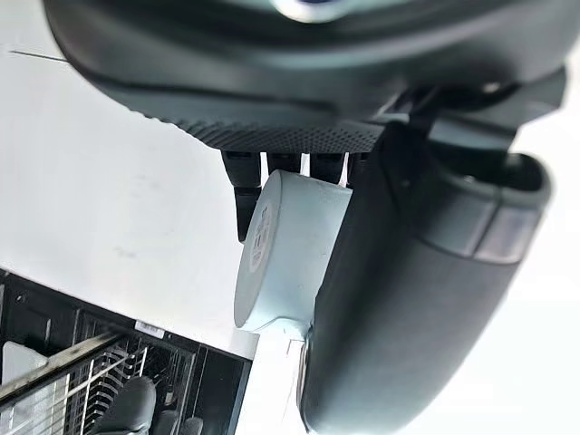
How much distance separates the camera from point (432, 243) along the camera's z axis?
0.133 feet

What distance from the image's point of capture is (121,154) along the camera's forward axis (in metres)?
0.480

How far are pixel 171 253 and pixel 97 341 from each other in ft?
0.691

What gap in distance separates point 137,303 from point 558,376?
30.76 inches

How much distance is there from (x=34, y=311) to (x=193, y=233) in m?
0.401

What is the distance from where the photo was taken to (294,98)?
4.7 centimetres

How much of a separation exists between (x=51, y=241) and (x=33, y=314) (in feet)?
0.544

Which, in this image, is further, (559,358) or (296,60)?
(559,358)

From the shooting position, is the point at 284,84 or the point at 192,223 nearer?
the point at 284,84

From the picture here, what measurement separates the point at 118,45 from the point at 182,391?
0.584 m

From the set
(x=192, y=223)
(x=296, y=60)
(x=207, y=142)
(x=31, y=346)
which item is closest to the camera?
(x=296, y=60)

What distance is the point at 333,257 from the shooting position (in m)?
0.066

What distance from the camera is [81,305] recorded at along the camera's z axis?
0.522 metres

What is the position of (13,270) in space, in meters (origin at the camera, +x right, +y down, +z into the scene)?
(-0.594, 0.084, 0.546)

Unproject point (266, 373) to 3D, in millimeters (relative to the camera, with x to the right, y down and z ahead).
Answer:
(-53, 221, 413)

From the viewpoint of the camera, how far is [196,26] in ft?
0.123

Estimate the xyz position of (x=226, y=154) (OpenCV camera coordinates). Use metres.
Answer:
(-0.032, -0.032, 0.116)

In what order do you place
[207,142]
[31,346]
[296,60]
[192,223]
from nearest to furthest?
[296,60], [207,142], [192,223], [31,346]

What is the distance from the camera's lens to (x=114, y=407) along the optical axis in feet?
0.513

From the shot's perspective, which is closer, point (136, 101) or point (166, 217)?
point (136, 101)

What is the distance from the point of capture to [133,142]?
47.4 centimetres

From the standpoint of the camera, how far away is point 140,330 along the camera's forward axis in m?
0.503

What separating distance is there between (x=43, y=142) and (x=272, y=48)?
2.263 ft
